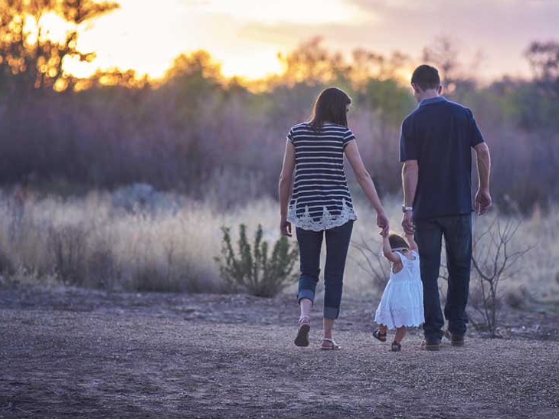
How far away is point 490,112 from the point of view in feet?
241

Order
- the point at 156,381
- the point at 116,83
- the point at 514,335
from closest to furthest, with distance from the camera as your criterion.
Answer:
the point at 156,381, the point at 514,335, the point at 116,83

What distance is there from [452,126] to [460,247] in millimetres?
864

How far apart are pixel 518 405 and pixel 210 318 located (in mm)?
9580

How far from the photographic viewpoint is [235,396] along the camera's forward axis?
36.5 feet

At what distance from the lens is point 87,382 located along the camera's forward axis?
1180 centimetres

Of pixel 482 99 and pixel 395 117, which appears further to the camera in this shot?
pixel 482 99

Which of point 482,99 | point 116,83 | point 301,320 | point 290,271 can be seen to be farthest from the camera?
point 482,99

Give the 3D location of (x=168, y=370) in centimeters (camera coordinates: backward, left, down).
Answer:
(-1265, 69, 100)

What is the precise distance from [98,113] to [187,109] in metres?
5.94

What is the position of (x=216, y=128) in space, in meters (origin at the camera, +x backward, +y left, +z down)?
(-54.23, 1.69, -2.17)

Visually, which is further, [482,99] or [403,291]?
[482,99]

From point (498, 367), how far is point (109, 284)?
42.9ft

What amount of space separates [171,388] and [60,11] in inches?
1666

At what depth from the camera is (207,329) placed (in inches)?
673

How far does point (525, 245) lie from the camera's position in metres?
32.4

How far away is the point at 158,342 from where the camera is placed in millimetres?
15135

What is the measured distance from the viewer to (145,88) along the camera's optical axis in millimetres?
59225

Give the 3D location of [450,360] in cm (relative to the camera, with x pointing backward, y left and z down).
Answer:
(-1322, -112, 98)

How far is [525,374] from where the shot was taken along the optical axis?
487 inches

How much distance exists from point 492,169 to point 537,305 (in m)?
25.3

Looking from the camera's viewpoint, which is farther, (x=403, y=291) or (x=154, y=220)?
(x=154, y=220)

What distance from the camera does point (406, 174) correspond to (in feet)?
45.8
